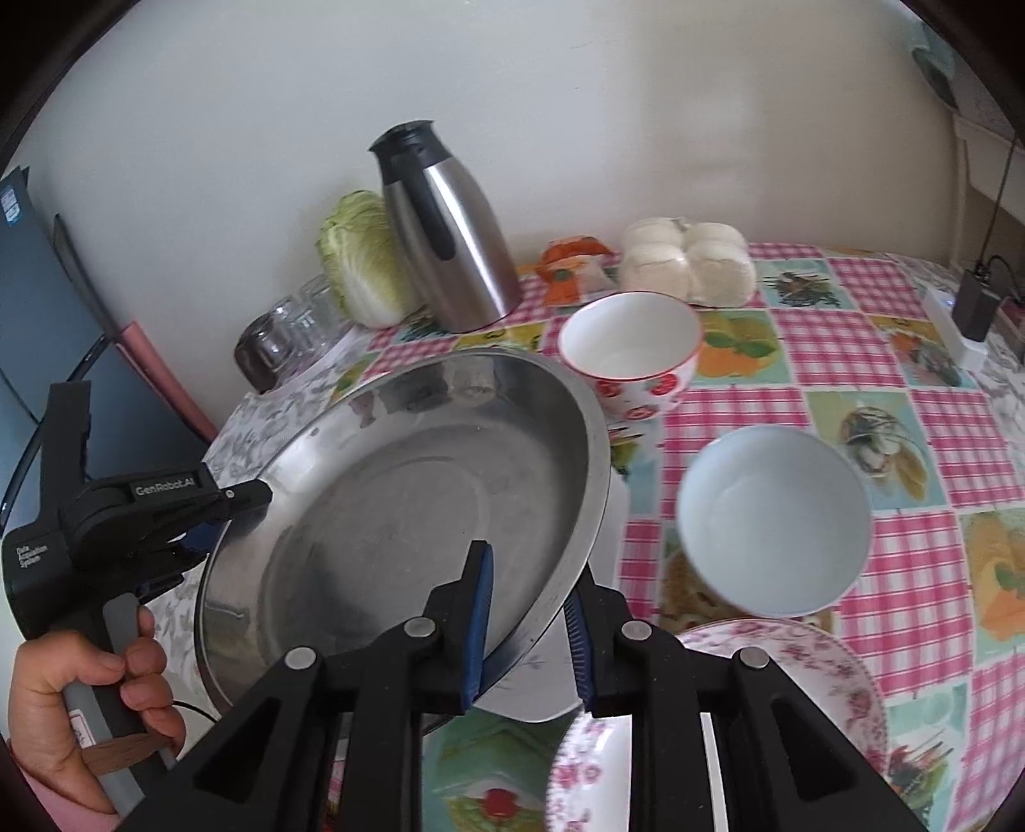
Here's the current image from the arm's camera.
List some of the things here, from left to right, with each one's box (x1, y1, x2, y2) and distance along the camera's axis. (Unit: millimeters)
1. clear drinking glass: [297, 275, 352, 351], 562 mm
2. white plate: [475, 470, 629, 723], 183 mm
3. orange plastic packet: [536, 236, 617, 306], 412 mm
4. red rimmed bowl: [558, 292, 703, 420], 330 mm
5. white bowl: [676, 425, 872, 618], 194 mm

